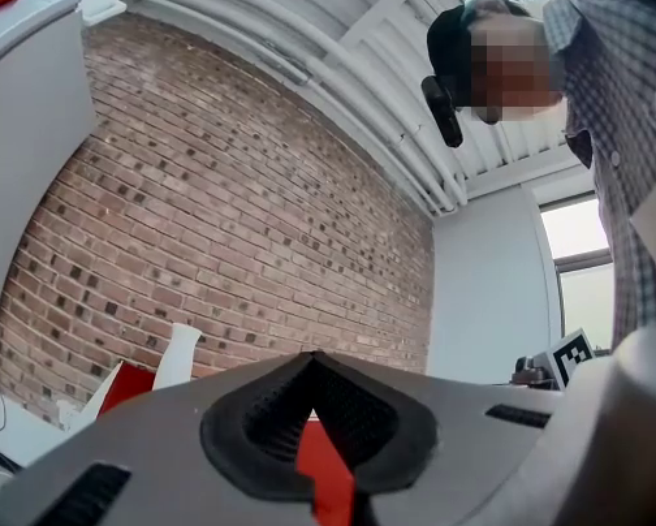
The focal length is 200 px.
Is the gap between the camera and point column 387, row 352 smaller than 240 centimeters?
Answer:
yes
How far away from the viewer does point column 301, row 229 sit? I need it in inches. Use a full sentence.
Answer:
From the lens, point column 301, row 229 is about 38.7 inches away.
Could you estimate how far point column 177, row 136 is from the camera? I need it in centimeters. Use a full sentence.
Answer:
Point column 177, row 136 appears at a camera distance of 62.1 centimeters.
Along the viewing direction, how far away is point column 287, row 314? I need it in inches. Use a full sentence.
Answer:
The distance from the camera to point column 287, row 314 is 34.2 inches.
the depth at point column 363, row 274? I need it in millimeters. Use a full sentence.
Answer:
From the lens, point column 363, row 274 is about 1245 millimeters away.
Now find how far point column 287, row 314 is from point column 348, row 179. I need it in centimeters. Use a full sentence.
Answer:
The actual distance between point column 348, row 179 and point column 287, row 314 is close to 97.2 centimeters.
